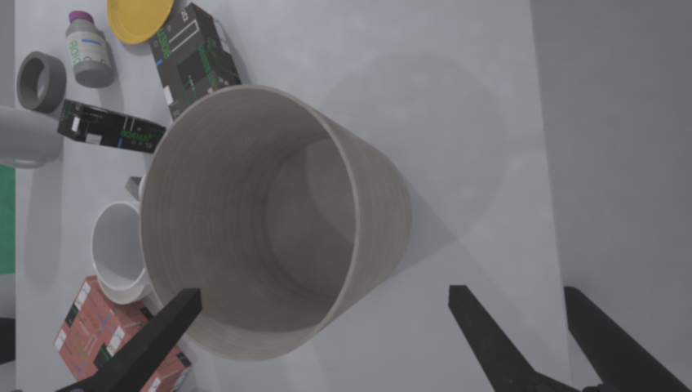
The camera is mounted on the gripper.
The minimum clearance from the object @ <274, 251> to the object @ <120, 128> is 190 mm.
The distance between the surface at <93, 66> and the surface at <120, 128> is 144 mm.
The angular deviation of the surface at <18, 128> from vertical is 0 degrees.
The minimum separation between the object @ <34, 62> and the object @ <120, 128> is 213 mm.
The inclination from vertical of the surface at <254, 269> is 1 degree.
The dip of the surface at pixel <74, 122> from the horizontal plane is 1 degree.
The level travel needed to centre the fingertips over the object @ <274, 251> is 95 mm.
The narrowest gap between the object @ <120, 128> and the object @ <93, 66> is 96 mm.
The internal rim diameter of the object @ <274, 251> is 173 mm.
